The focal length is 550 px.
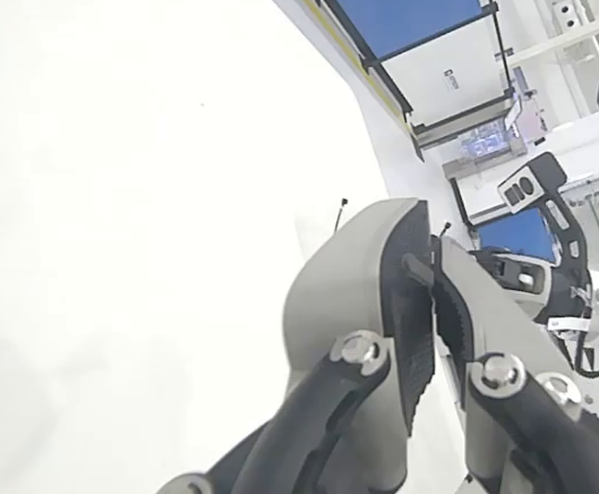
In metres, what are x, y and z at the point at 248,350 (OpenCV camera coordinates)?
(-0.030, 0.064, 0.341)

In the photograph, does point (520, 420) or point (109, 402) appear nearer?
point (520, 420)

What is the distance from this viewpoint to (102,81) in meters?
0.306

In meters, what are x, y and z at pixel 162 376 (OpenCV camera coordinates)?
(-0.062, 0.061, 0.268)

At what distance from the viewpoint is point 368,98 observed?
11.291 ft

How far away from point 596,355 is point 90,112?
408 millimetres

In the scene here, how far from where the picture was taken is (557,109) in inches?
165.09

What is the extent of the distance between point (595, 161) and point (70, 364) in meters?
3.503

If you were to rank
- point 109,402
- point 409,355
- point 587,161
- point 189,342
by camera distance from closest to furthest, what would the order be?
point 409,355, point 109,402, point 189,342, point 587,161

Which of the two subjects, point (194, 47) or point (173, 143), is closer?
point (173, 143)

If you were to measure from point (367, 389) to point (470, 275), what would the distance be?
1.52 inches

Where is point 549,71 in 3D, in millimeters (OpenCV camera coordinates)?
(2189, -1560, 4232)

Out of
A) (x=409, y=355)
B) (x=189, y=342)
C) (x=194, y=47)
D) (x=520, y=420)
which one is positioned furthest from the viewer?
(x=194, y=47)

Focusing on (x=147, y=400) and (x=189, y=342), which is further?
(x=189, y=342)

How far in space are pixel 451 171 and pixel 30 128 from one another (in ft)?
13.484

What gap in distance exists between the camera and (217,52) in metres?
0.442

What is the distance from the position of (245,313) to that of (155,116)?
0.132 metres

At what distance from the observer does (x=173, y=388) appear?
27.1 centimetres

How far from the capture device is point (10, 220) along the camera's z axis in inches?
9.02

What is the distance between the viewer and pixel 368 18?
294.1 centimetres

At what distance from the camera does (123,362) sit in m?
0.251

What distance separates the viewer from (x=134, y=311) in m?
0.267

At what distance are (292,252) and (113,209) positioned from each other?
19.0 centimetres
